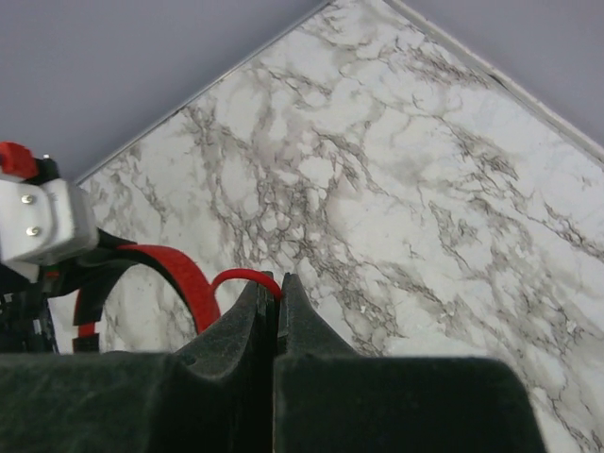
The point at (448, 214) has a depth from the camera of 48.5 cm.
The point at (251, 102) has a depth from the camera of 65.9 cm.
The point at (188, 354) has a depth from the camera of 7.7 cm.
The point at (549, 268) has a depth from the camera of 43.0 cm.
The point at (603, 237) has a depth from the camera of 42.6 cm.
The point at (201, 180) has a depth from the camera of 62.6 cm.
